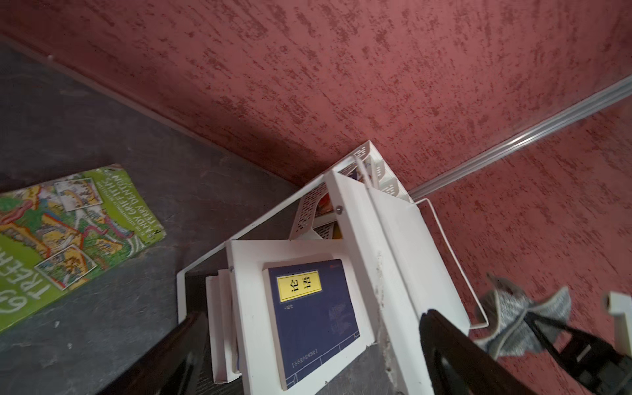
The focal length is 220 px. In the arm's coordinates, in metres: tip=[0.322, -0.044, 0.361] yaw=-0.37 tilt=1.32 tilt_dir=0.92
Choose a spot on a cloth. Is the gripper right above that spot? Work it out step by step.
Cloth: at (505, 303)
Going straight down, the gripper lands at: (102, 379)
Gap right in the picture ≈ 0.432 m
Gap up in the picture ≈ 0.096 m
Picture right, in the arm's axes = (cos(yaw), sin(yaw)) = (cos(-0.37), sin(-0.37)) = (0.932, -0.362)
Picture up, in the arm's axes = (-sin(yaw), cos(yaw)) = (0.362, 0.932)
Move = gap right * picture right + gap up * picture up = 0.432 * (0.932, -0.362) + 0.096 * (0.362, 0.932) = (0.437, -0.067) m
Goal = tip + move = (0.322, -0.044) + (0.437, -0.067) = (0.759, -0.111) m
Length of the move = sqrt(0.437^2 + (-0.067)^2) = 0.442 m
Lined up (within 0.02 m)? 0.442 >= 0.02, so no
